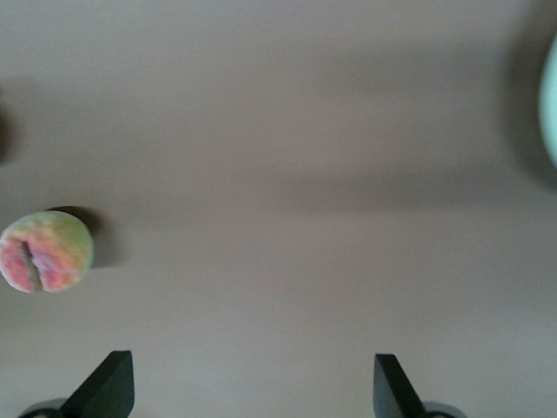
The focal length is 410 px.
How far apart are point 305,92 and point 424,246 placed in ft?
0.601

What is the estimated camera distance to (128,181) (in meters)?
0.380

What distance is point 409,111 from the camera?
0.334m

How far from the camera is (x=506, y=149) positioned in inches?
13.44

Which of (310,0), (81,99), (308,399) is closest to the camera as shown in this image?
(310,0)

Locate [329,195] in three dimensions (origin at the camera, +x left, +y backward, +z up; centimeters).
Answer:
(-4.7, -37.2, 1.2)

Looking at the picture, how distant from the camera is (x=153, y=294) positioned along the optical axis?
0.436m

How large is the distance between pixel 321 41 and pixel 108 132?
0.197m

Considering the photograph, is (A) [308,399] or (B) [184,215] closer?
(B) [184,215]

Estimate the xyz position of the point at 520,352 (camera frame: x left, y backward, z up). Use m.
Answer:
(-0.263, -0.437, -0.156)

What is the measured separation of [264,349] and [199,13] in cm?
34.3

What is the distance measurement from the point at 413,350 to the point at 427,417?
370mm

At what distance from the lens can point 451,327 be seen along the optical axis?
0.428 metres

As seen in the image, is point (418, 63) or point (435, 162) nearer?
point (418, 63)

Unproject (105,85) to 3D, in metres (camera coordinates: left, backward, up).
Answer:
(0.144, -0.342, 0.103)

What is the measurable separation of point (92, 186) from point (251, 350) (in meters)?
0.244

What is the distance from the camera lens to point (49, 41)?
33.0cm

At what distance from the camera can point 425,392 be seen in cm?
47.3

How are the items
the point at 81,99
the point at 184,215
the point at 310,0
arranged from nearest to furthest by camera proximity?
the point at 310,0 → the point at 81,99 → the point at 184,215

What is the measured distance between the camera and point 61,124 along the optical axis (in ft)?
1.181

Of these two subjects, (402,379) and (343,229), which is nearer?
(402,379)

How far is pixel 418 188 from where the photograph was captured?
363 mm

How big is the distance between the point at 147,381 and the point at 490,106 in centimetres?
47.2
